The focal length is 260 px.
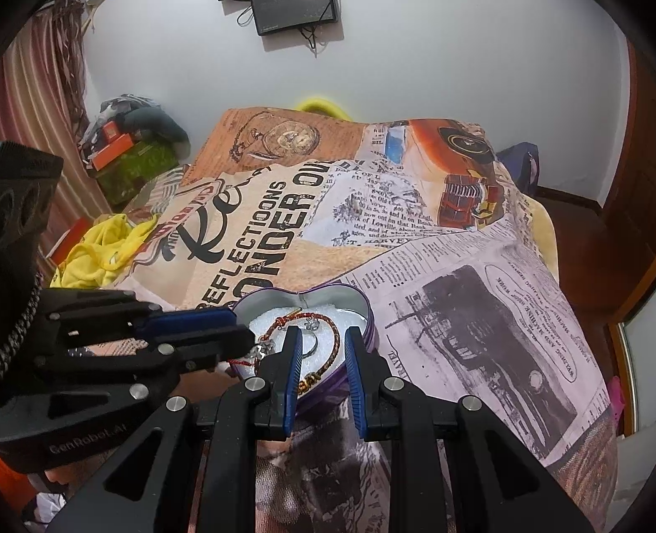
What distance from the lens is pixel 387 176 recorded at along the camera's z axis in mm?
344

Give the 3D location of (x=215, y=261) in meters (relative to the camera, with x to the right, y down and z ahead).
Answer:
(-0.126, -0.007, 0.269)

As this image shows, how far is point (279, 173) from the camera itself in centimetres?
35.3

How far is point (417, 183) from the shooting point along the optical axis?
1.129 feet

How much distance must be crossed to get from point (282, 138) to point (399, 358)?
0.537 m

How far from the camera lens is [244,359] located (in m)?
0.148

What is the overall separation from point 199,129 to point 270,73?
24.01 inches

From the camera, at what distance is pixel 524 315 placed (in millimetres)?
163

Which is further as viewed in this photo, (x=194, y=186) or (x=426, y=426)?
(x=194, y=186)

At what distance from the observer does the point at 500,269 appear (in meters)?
0.201

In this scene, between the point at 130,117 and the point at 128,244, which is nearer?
the point at 128,244

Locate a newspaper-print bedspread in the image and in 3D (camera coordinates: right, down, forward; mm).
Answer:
(474,314), at (115, 36, 176)

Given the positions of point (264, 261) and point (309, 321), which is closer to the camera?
point (309, 321)

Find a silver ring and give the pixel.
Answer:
(314,347)

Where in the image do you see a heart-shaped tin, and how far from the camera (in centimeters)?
(349, 297), 17.6 centimeters

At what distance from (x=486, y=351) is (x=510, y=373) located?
0.082ft

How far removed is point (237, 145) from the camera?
1.780 ft

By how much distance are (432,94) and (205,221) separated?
1282mm

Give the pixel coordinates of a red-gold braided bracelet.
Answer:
(329,320)

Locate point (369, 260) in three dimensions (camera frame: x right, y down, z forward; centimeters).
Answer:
(3.8, -0.6, 23.9)

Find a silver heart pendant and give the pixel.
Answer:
(261,350)

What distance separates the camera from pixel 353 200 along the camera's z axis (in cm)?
29.9
